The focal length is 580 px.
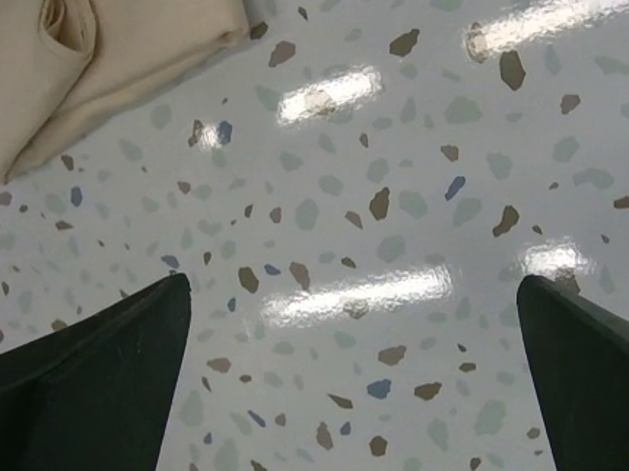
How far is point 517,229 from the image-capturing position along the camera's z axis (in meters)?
0.307

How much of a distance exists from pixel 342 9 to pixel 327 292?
0.172 m

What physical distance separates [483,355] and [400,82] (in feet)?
0.541

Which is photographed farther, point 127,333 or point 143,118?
point 143,118

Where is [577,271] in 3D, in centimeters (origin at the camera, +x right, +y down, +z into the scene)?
(14.1, 2.0, 29.7)

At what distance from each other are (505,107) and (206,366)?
0.912ft

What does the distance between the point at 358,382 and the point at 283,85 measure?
0.195 m

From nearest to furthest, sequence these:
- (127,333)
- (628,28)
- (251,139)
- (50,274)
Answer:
(127,333) < (628,28) < (251,139) < (50,274)

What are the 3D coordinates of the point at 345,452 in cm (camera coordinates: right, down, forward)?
(2.1, 14.8, 39.3)

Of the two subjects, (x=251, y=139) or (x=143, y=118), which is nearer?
(x=251, y=139)

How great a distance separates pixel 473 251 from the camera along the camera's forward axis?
12.61 inches

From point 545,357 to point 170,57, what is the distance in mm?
294

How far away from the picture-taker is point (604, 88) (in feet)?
0.892

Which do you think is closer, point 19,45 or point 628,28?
point 628,28

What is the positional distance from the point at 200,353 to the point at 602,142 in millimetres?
304

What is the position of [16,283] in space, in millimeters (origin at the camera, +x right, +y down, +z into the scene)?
(-249, 40, 500)

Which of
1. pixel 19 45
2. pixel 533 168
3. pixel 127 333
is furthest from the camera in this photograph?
pixel 19 45

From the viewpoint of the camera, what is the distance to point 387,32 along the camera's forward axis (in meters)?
0.314

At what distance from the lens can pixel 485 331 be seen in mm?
328

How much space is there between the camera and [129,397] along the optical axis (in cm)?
11.4

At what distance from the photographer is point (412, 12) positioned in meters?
0.305

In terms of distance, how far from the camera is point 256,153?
0.369 metres

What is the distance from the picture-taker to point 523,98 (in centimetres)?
29.0
